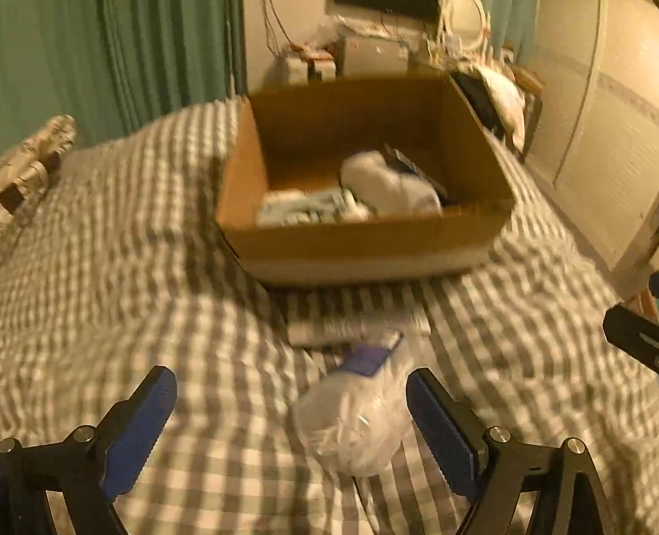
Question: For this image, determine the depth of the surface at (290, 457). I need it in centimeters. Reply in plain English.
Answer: Around 14.7cm.

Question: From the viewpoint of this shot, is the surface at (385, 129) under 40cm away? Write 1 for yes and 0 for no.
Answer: 1

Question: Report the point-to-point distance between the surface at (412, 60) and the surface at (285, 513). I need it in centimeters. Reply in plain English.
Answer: Best guess: 234.2cm.

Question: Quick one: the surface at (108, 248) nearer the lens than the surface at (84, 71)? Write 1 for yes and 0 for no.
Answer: 1

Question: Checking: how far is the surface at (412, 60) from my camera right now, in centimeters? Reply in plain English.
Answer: 174.5cm from the camera.

